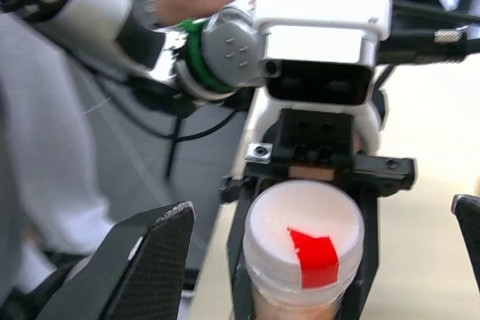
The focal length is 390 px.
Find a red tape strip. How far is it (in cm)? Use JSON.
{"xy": [315, 252], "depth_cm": 11.2}
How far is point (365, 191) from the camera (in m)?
0.171
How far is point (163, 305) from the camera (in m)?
0.076
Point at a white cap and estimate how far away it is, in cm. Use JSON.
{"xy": [311, 208], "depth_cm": 12.4}
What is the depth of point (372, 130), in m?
0.195
